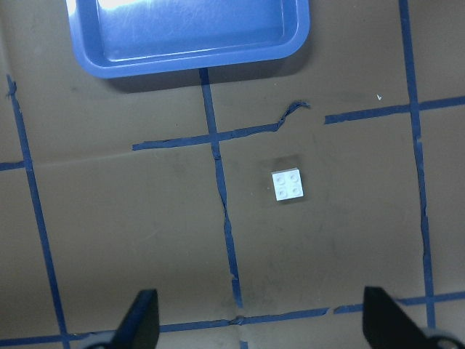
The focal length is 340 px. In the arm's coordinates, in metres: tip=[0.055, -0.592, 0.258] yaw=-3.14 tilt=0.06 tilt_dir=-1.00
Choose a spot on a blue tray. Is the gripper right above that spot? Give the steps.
Blue tray: pixel (123, 38)
Going straight down, the gripper lands at: (251, 208)
Gap right in the image: about -0.149 m
Gap up in the image: about 0.209 m
Image right, in the arm's axes = (cos(yaw), sin(yaw)) = (cos(-3.14), sin(-3.14)) = (-1.000, -0.002)
Image up, in the arm's axes = (-sin(yaw), cos(yaw)) = (0.002, -1.000)
Move = gap right * image right + gap up * image up = -0.149 * (-1.000, -0.002) + 0.209 * (0.002, -1.000) = (0.149, -0.209) m
Target = tip + move = (0.055, -0.592) + (0.149, -0.209) = (0.204, -0.801) m
Distance to move = sqrt(0.149^2 + (-0.209)^2) = 0.257 m
Lined up (within 0.02 m)? 0.257 >= 0.02, so no
